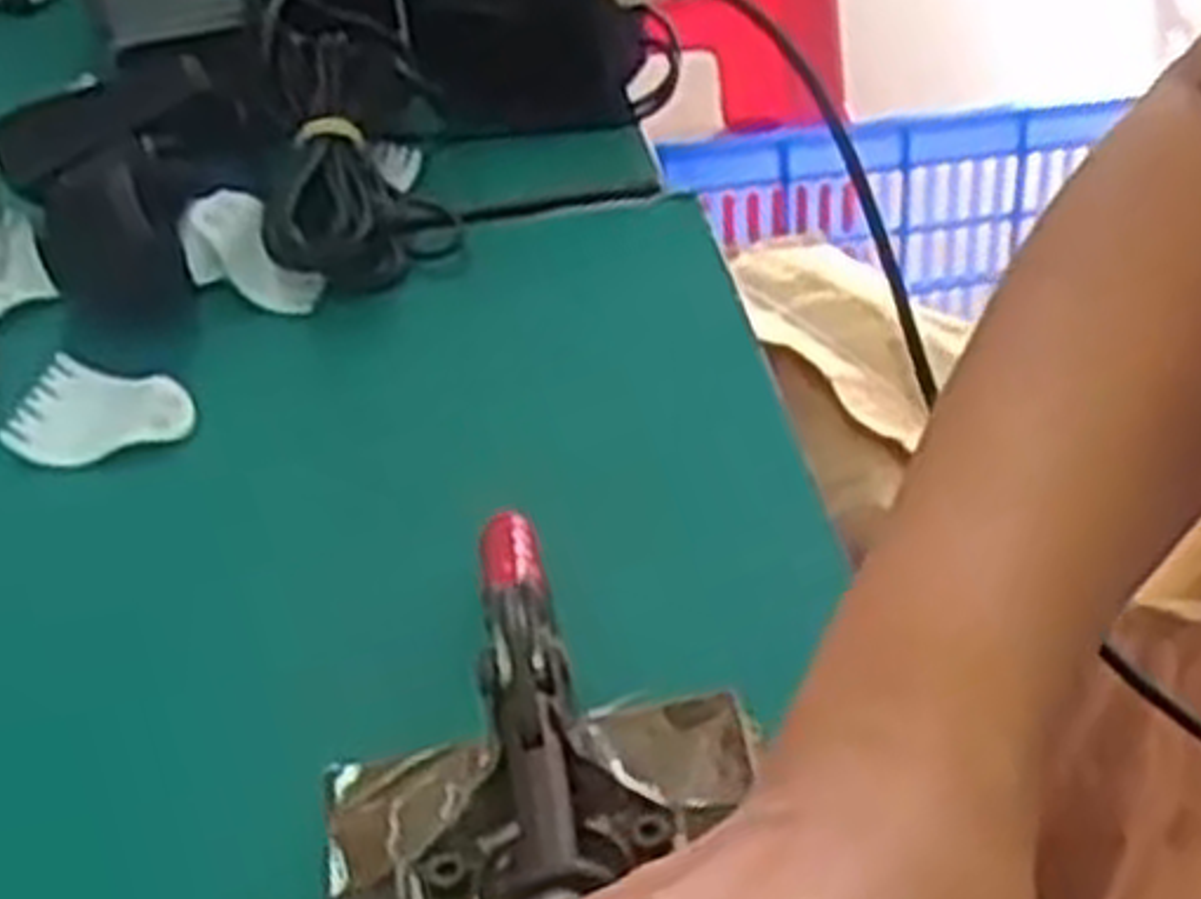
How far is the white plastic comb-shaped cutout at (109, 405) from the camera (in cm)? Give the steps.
Opposite edges: (22, 399), (188, 435)
Actual span ≈ 4.9 cm
Span in pixels = √((188 - 22)² + (435 - 399)²) = 170 px
Focal length ≈ 1780 px
Distance from the camera = focal length × actual span / span in pixels = 1780 × 4.9 / 170 = 51.3 cm
